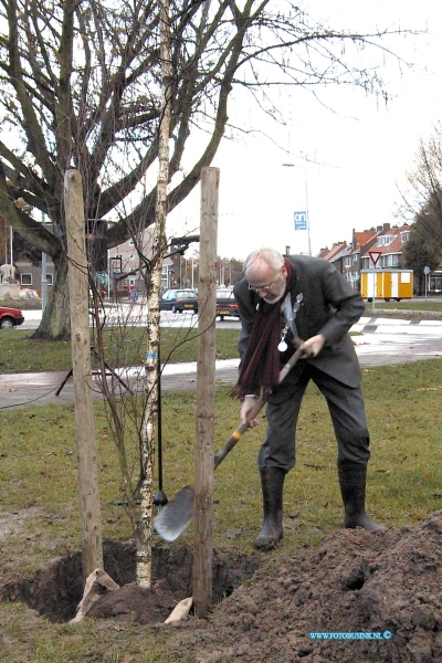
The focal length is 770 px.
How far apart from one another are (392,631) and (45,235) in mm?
16456

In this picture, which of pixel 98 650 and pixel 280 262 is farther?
pixel 280 262

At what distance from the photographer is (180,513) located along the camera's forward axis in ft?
13.7

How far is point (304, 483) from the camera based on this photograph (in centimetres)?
579

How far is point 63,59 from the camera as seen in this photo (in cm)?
1012

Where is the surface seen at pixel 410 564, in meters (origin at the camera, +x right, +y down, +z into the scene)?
(0.73, 0.90, 2.98)

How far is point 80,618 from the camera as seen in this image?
3723 mm

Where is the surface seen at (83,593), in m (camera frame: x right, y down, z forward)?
(-0.72, 1.38, 4.06)

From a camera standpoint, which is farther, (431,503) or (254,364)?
(431,503)

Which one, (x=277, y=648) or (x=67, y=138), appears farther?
(x=67, y=138)

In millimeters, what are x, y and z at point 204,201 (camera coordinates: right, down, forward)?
(-76, -614, 3646)

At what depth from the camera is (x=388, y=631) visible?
268 cm

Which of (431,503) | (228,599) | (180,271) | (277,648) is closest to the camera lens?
(277,648)

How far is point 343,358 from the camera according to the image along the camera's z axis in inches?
177

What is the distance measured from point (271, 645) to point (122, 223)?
2.11 metres

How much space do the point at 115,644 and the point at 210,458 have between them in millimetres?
946

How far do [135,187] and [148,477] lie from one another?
154cm

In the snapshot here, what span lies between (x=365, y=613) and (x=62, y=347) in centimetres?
1523

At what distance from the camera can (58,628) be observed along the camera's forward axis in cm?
348

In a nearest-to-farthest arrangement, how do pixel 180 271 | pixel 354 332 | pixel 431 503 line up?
1. pixel 431 503
2. pixel 180 271
3. pixel 354 332

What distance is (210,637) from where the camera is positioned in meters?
3.25

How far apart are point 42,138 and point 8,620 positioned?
128 inches

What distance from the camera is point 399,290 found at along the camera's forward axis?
60.9 meters
